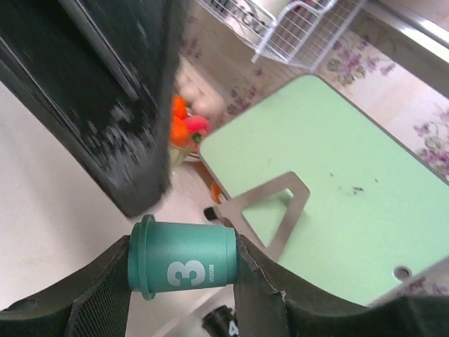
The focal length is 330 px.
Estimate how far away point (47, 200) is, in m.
0.357
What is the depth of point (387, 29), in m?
0.517
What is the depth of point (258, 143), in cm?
51.7
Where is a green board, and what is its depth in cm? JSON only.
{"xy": [375, 218], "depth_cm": 41.3}
